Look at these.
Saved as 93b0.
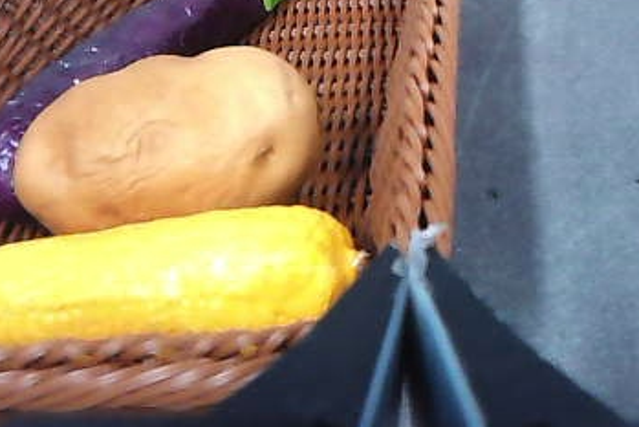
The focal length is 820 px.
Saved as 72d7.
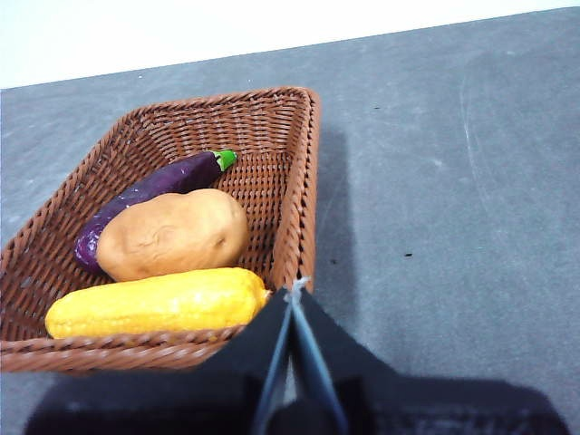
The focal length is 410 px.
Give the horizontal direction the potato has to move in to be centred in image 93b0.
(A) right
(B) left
A
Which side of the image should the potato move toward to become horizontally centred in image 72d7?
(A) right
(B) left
A
